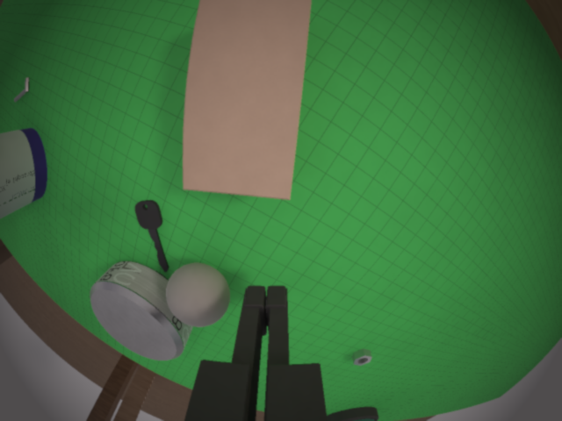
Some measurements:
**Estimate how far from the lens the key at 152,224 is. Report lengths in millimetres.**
128

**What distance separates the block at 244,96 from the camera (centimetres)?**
7.6

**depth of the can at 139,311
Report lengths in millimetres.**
116

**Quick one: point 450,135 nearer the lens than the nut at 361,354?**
Yes

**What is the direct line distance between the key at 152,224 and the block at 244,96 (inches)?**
3.9

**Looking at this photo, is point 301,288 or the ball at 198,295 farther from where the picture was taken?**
point 301,288

